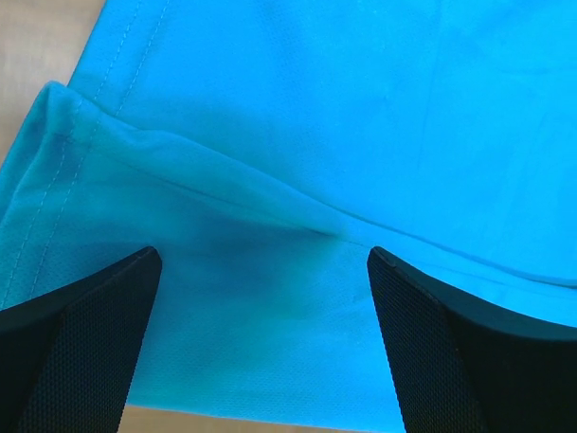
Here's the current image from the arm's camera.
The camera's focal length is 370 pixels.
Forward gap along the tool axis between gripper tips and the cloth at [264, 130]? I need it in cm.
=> 4.3
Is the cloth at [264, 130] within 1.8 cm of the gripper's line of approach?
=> No
